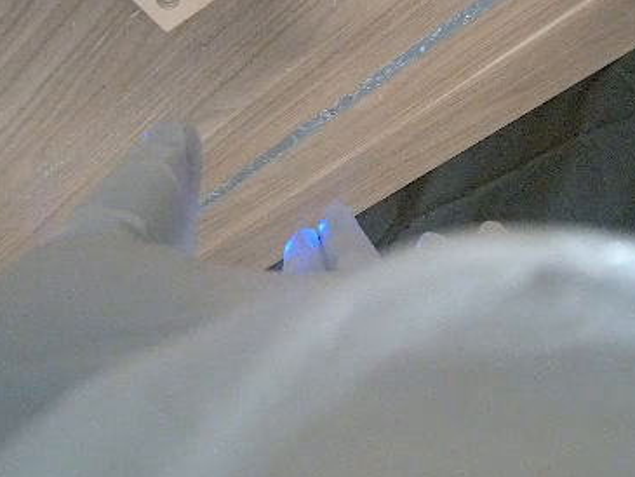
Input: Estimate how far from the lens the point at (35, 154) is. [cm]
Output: 32.1
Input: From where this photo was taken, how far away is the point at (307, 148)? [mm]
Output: 435
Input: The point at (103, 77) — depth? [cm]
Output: 27.9
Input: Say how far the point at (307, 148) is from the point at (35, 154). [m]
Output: 0.242
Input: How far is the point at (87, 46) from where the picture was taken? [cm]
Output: 25.7
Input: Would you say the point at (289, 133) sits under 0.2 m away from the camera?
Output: No.
